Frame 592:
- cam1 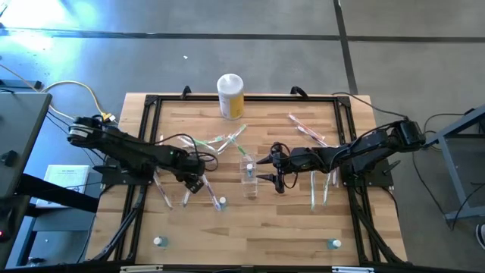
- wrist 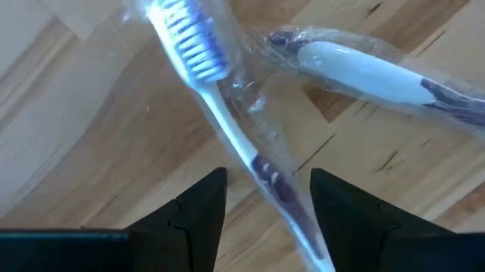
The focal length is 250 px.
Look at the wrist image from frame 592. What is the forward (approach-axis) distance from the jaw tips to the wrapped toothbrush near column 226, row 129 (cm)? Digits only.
1.1
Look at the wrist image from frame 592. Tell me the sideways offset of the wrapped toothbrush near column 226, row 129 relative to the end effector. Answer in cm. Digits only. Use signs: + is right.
-1.8
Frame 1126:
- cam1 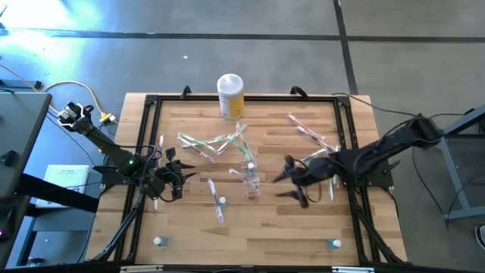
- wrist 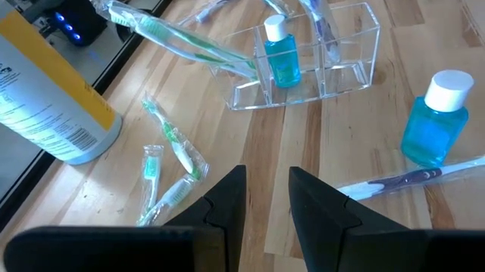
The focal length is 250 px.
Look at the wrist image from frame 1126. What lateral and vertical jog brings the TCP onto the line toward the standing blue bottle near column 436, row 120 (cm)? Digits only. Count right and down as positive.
(13.7, -0.4)
